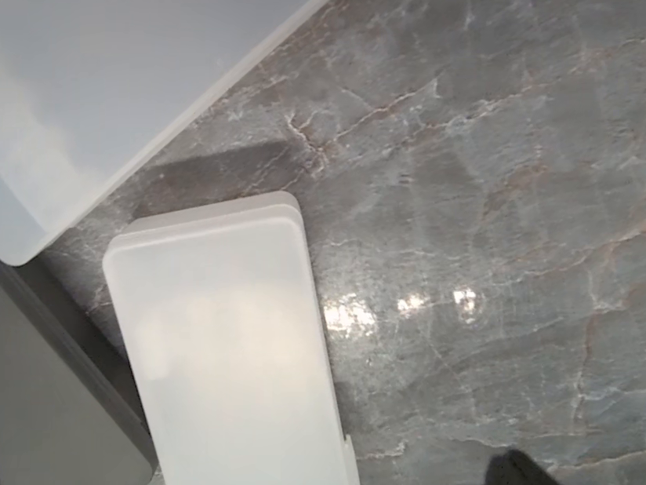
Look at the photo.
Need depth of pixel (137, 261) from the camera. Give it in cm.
16.7cm
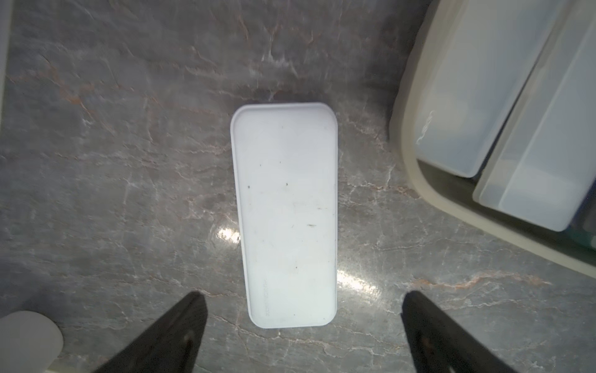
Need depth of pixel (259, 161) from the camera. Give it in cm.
17.7cm
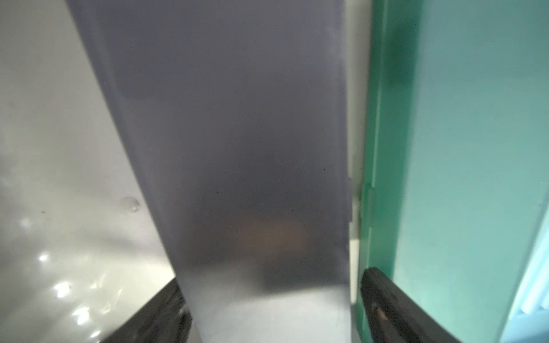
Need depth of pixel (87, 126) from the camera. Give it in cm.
8.0cm
